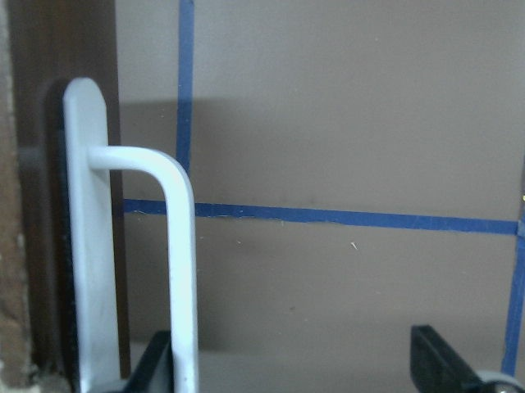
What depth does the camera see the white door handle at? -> ~130mm
